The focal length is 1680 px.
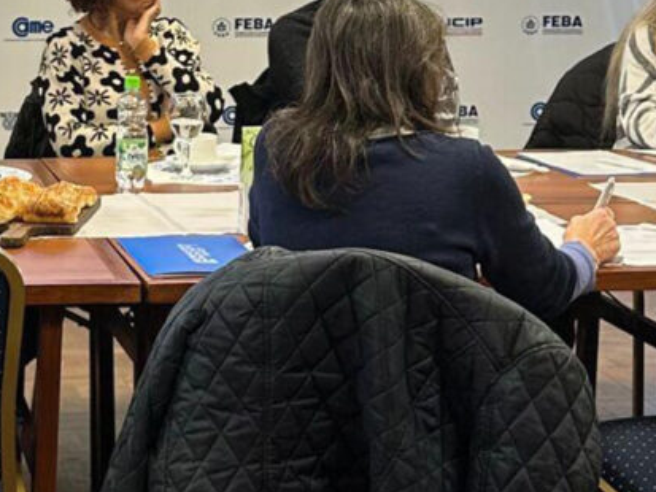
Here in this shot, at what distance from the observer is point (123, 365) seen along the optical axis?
485cm

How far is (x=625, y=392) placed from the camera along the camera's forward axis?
4.58 meters

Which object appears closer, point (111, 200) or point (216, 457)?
point (216, 457)

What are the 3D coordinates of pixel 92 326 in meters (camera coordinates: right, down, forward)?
(-0.47, 0.16, 3.37)

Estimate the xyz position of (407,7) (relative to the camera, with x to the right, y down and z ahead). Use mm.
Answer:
(110, -333, 2344)

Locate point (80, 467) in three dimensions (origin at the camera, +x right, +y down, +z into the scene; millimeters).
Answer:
(-562, 504, 3814)

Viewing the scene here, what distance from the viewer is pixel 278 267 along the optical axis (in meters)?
1.80

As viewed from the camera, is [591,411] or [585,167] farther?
[585,167]

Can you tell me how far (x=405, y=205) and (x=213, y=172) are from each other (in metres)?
1.32

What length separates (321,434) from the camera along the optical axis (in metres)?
1.83

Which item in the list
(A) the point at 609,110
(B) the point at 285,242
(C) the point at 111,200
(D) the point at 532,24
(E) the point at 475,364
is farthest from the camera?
(D) the point at 532,24

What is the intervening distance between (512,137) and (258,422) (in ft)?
15.4

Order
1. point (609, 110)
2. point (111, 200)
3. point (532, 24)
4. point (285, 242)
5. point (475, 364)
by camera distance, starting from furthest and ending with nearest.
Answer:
point (532, 24) > point (609, 110) > point (111, 200) > point (285, 242) > point (475, 364)

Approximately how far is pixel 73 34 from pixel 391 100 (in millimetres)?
1952

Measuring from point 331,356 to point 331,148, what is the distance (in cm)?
54

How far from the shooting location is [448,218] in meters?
2.31

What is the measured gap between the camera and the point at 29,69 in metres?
5.88

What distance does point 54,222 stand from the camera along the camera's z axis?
2.85 m

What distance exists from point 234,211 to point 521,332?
1.37 m

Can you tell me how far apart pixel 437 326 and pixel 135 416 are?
13.6 inches

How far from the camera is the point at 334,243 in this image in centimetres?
233

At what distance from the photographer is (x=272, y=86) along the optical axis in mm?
4226

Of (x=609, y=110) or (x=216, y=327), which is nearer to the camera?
(x=216, y=327)
